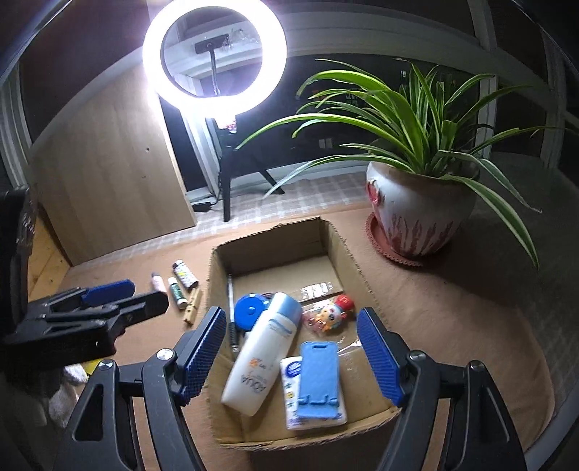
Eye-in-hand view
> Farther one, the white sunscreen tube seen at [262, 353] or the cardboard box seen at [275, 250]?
cardboard box
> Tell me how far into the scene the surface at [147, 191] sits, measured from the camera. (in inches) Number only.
16.3
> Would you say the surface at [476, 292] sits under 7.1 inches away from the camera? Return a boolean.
False
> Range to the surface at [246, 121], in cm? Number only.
42.1
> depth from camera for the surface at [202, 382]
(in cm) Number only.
7.6
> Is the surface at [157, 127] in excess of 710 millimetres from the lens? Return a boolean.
False
